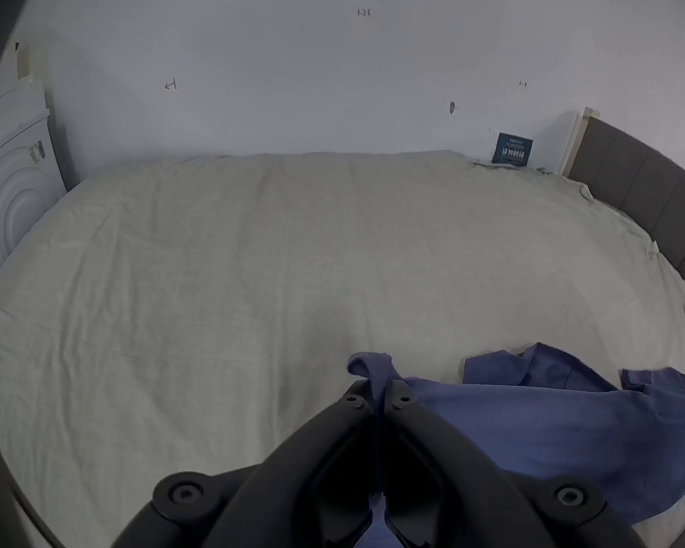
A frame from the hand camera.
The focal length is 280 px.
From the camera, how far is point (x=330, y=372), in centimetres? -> 29.9 cm
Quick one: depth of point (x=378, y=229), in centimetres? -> 49.8 cm
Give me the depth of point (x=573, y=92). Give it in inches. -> 26.5 in
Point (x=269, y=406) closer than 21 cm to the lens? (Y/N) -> N
